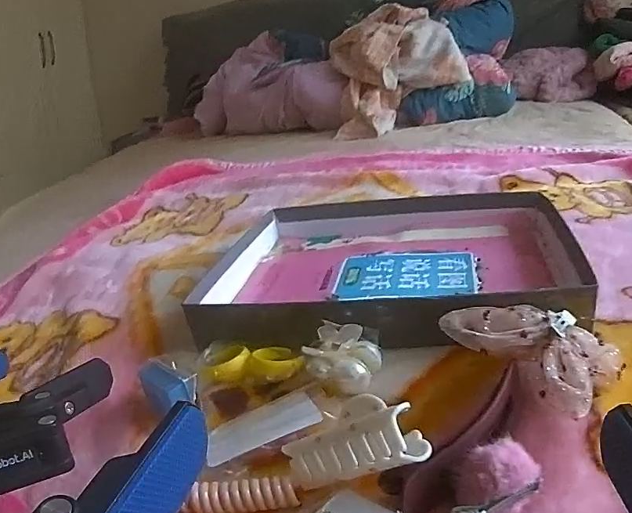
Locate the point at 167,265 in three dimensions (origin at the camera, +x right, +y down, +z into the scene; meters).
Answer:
(-0.175, 0.010, 0.544)

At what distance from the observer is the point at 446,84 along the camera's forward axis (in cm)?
124.2

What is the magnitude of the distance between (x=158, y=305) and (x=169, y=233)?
244 millimetres

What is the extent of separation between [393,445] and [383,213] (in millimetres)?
350

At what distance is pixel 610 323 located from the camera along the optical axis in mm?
296

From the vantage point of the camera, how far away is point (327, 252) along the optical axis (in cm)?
50.1

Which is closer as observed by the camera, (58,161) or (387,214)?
(387,214)

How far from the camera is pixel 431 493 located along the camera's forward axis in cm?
19.9

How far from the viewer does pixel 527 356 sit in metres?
0.233

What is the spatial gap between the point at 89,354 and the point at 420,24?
1.261 metres

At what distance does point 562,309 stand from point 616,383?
6.5cm

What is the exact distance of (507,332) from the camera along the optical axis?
0.787ft

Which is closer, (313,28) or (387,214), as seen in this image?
(387,214)

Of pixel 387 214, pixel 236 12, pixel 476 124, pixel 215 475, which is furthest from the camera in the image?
pixel 236 12

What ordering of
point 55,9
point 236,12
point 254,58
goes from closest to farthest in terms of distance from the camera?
point 254,58
point 236,12
point 55,9

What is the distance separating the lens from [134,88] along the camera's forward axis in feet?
9.039

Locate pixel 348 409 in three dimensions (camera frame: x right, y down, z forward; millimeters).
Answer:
(16, 82, 251)

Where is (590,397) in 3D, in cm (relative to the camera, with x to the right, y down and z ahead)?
(13.4, 7.1, 20.4)

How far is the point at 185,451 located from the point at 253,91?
1.619 m

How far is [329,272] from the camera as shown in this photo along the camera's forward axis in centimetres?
45.2

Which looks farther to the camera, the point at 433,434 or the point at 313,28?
the point at 313,28

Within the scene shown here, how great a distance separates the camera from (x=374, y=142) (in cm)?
114.8

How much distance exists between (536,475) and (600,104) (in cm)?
165.9
